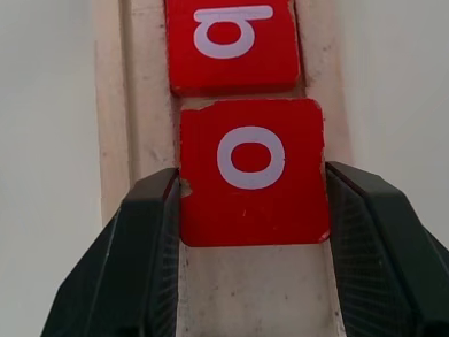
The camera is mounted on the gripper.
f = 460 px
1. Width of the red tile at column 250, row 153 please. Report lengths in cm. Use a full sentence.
To grasp the red tile at column 250, row 153, the gripper must open about 3.0 cm.
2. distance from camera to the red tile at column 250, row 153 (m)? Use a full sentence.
From the lens, the red tile at column 250, row 153 is about 0.097 m away.
